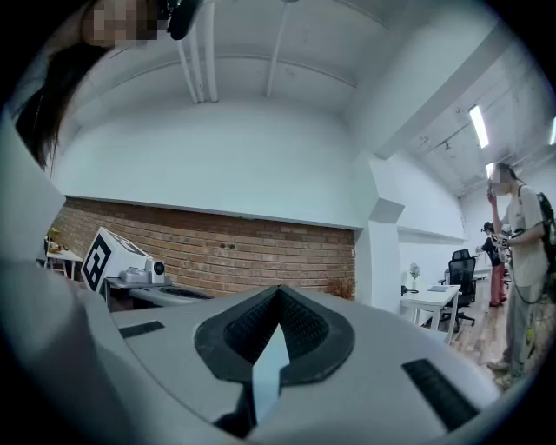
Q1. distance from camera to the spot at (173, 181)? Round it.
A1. 33 inches

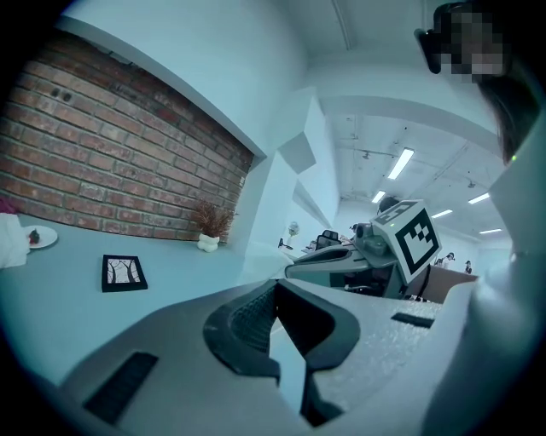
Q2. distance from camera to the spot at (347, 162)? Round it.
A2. 112 inches

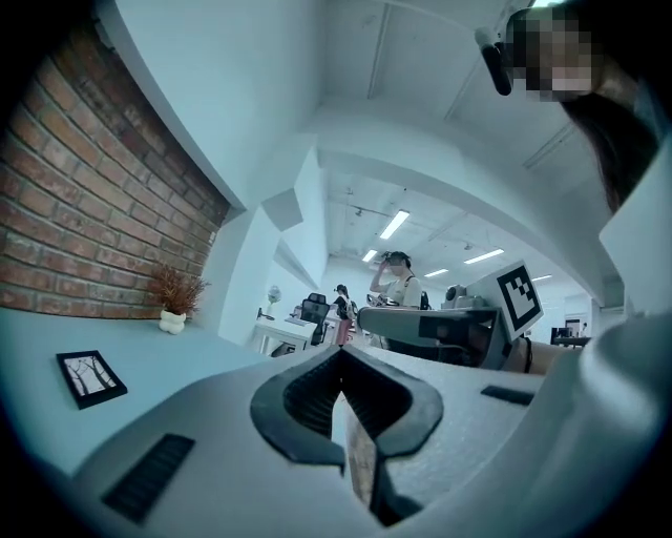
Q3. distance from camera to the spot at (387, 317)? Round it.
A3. 6 inches

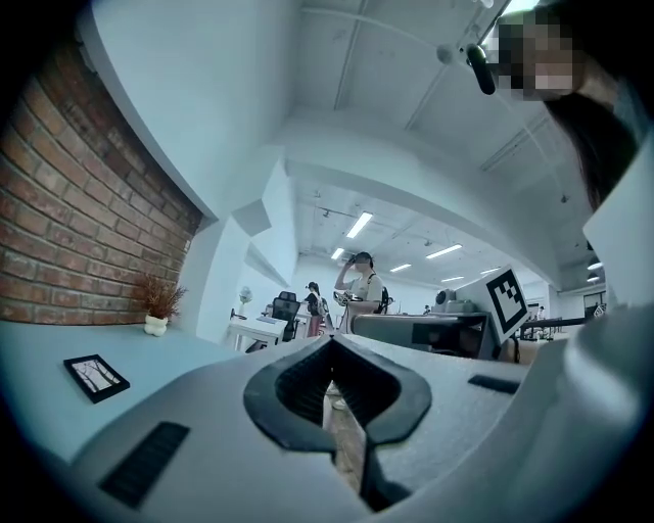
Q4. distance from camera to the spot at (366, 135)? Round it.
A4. 54 inches

